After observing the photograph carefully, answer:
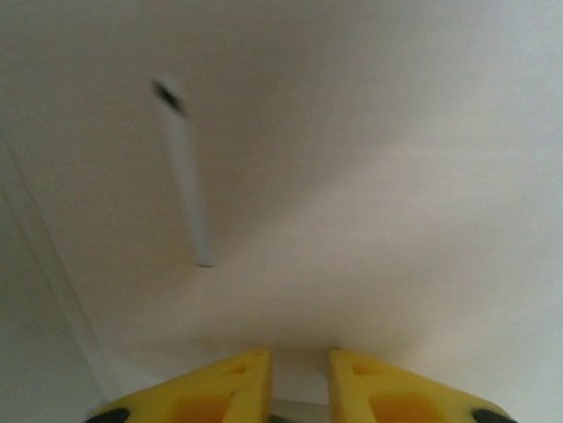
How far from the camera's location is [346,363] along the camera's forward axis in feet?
0.261

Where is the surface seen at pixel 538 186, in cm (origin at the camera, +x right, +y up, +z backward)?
(4.3, 0.4, -6.4)

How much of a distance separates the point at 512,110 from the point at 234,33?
0.045 metres

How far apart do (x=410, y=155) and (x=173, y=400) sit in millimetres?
58

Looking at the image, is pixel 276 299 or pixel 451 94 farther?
pixel 276 299

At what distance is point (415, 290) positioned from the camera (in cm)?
7.6

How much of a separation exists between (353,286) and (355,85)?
3.8 cm

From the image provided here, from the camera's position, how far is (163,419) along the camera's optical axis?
0.205 feet

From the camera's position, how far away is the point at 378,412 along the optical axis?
0.068m

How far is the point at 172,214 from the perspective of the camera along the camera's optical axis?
79 mm

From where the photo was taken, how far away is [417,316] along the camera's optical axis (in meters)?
0.078

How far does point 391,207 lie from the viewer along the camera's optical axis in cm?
7.0

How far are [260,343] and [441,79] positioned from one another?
0.212 feet

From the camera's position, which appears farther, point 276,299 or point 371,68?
point 276,299

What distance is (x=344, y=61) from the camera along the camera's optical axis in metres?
0.061

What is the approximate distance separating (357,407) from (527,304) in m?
0.039

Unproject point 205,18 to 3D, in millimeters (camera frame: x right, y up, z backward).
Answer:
(-12, 30, -63)

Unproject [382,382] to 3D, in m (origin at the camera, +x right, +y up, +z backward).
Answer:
(0.019, -0.032, -0.072)

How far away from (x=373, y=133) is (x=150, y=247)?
5.0 cm

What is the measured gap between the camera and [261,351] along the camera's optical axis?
87 millimetres
